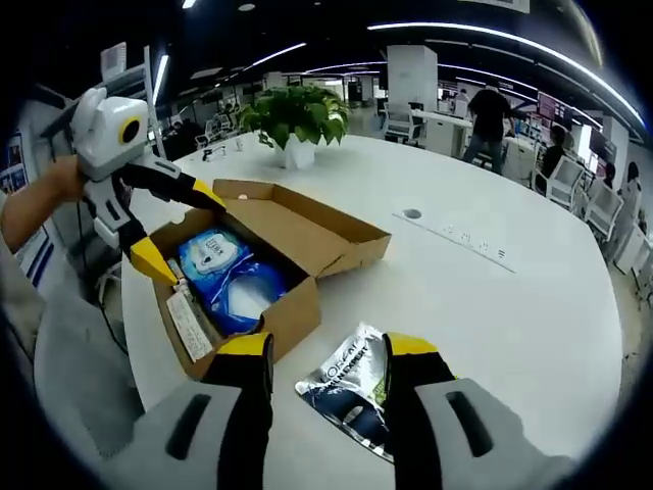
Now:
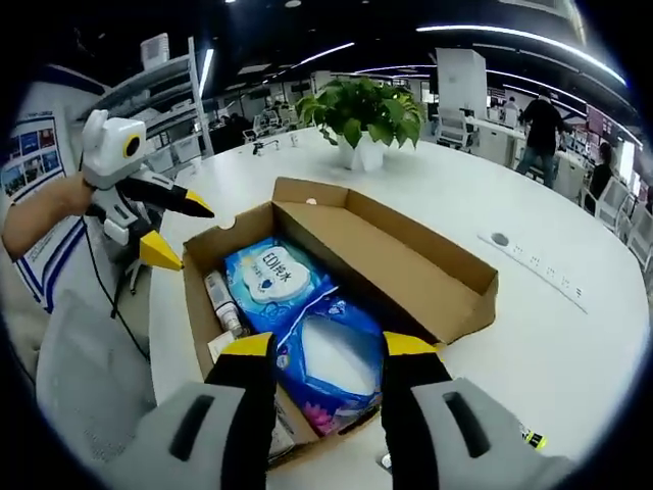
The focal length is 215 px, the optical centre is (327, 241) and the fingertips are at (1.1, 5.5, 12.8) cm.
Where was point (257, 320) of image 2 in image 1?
[202, 285]
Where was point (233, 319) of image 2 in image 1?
[185, 289]
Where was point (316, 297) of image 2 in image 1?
[238, 261]
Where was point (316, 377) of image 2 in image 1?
[234, 313]
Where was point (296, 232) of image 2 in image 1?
[229, 221]
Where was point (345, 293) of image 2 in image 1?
[259, 258]
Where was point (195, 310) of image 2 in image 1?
[158, 280]
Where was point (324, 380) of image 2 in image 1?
[239, 314]
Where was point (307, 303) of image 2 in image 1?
[232, 266]
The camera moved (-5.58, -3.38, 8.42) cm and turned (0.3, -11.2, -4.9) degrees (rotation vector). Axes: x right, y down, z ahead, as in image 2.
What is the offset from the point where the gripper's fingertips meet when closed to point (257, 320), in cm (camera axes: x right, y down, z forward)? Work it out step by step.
In image 1: (202, 285)
Lens distortion: large, but it has little effect on this depth
Without the rotation = (202, 285) rotated by (-0.3, 11.2, 4.9) degrees = (250, 274)
Shift in y = 274 - 320 = -46 px
Pixels from centre = 274 - 241 = 33 px
Depth = (focal length × move down - pixels from centre × move ahead) / shift = (215 × (-3.38) - 33 × 8.42) / (-46) = (-726.7 - 277.86) / (-46) = -1004.56 / (-46) = 21.8 cm
Right of the camera ≈ -7.7 cm
Down from the camera ≈ 8.7 cm
From the fingertips = (right, down, depth) - fingertips = (-7.7, 8.7, 21.8) - (1.1, 5.5, 12.8) = (-8.8, 3.2, 9.0) cm
Is that point where the fingertips would close? no
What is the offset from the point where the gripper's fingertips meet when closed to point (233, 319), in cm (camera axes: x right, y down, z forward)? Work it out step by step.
In image 1: (185, 289)
Lens distortion: large, but it has little effect on this depth
Without the rotation = (185, 289) rotated by (-0.3, 11.2, 4.9) degrees = (236, 276)
Shift in y = 276 - 319 = -43 px
Pixels from centre = 276 - 241 = 35 px
Depth = (focal length × move down - pixels from centre × move ahead) / shift = (215 × (-3.38) - 35 × 8.42) / (-43) = (-726.7 - 294.7) / (-43) = -1021.4 / (-43) = 23.8 cm
Right of the camera ≈ -11.7 cm
Down from the camera ≈ 9.7 cm
From the fingertips = (right, down, depth) - fingertips = (-11.7, 9.7, 23.8) - (1.1, 5.5, 12.8) = (-12.8, 4.2, 11.0) cm
Is that point where the fingertips would close? no
